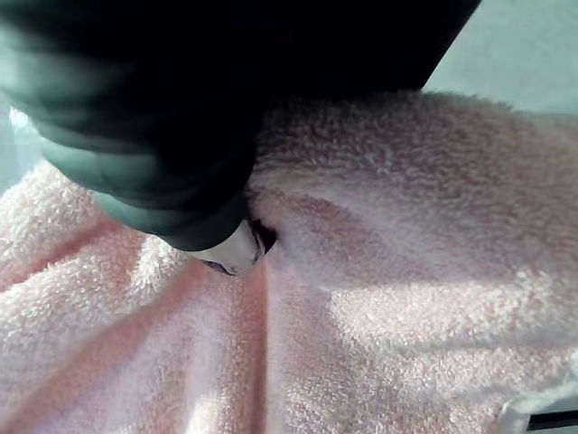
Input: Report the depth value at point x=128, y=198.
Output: About 2.5 in.
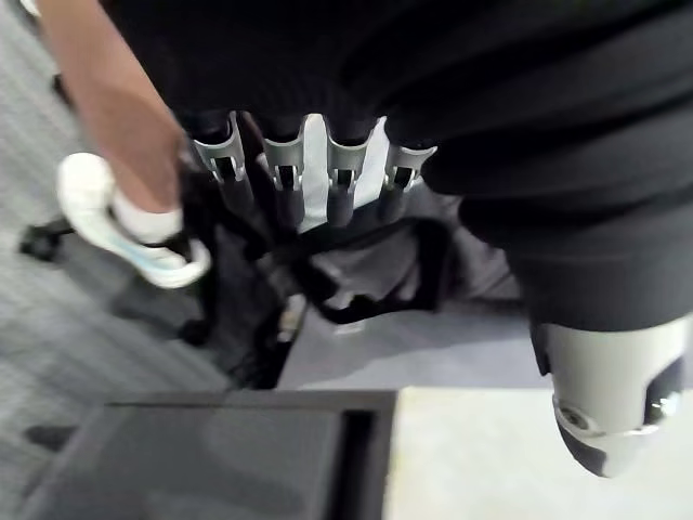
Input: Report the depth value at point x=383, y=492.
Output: About 7.1 in.
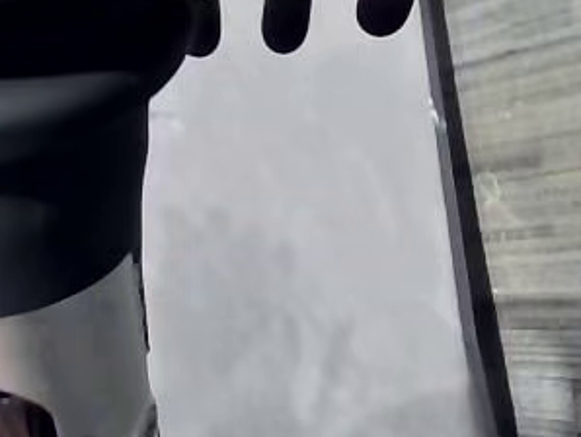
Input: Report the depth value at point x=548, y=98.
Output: About 26.3 in.
